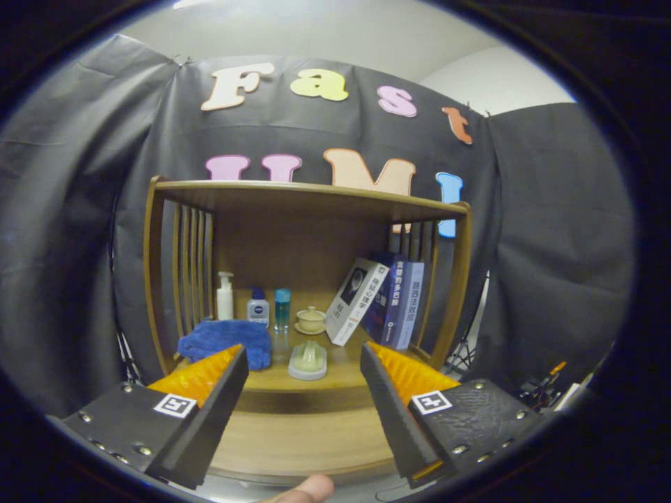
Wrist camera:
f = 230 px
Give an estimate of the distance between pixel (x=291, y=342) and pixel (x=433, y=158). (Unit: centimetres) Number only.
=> 93
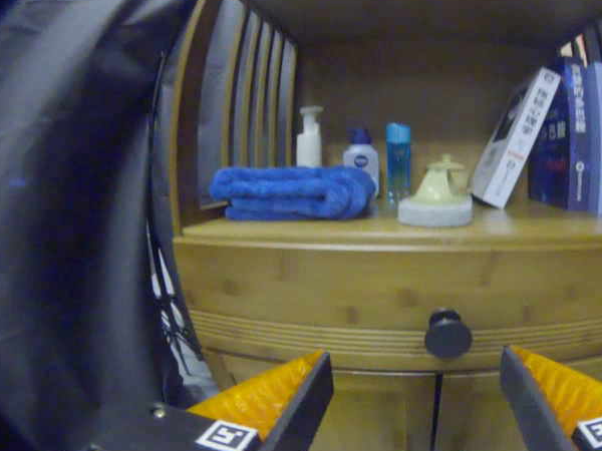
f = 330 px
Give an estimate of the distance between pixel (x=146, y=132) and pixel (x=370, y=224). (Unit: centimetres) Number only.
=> 65
